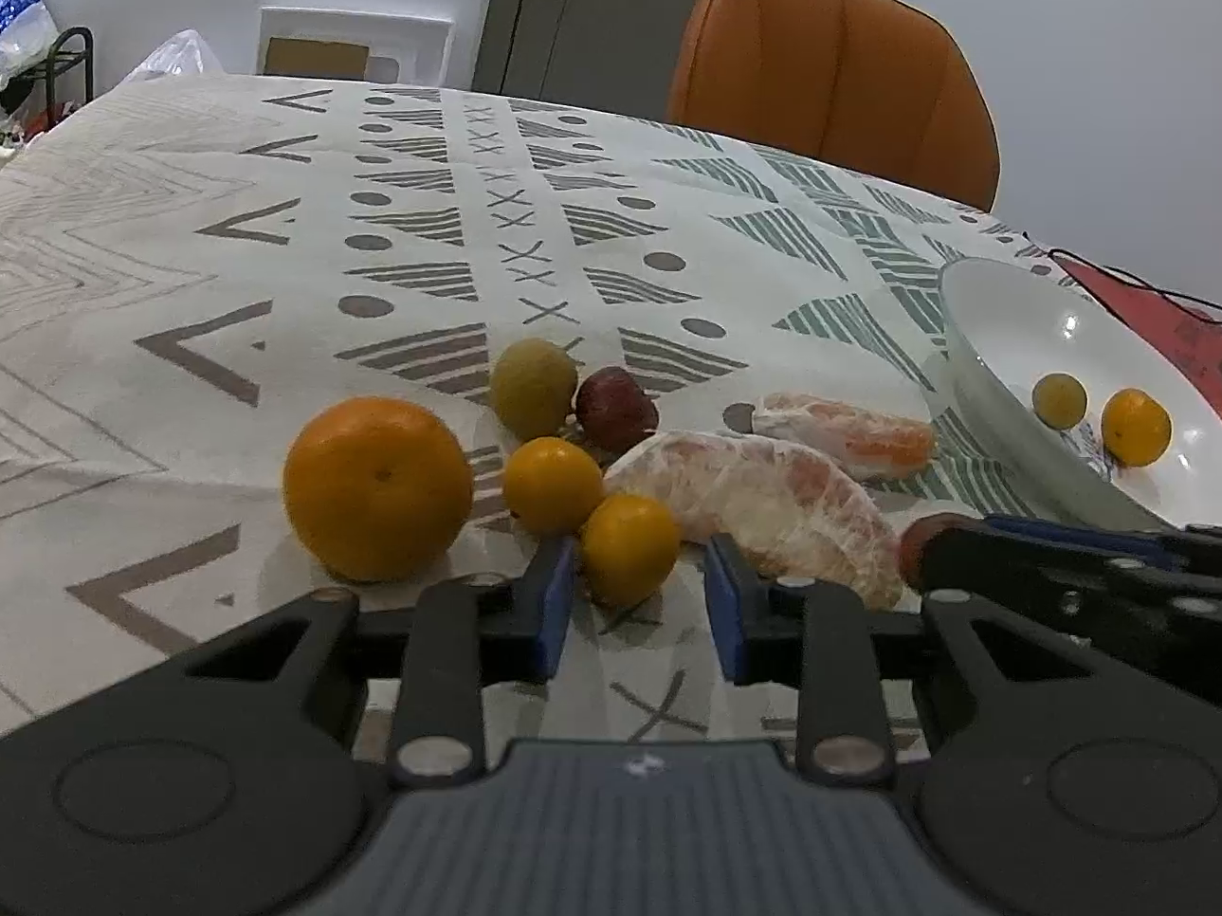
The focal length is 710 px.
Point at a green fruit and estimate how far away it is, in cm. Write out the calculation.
Position in the image: (532, 393)
Edges: (510, 431), (553, 345)
Span in the image = √((553 − 510)² + (431 − 345)²) = 96 px
Actual span ≈ 2.7 cm
Depth = focal length × actual span ÷ span in the image = 710 × 2.7 ÷ 96 = 20.0 cm
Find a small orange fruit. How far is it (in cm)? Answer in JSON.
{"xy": [373, 475], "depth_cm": 13.6}
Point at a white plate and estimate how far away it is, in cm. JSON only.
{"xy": [1016, 329], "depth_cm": 33.5}
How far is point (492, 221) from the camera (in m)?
0.292
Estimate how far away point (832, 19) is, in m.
0.727
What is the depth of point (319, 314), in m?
0.208
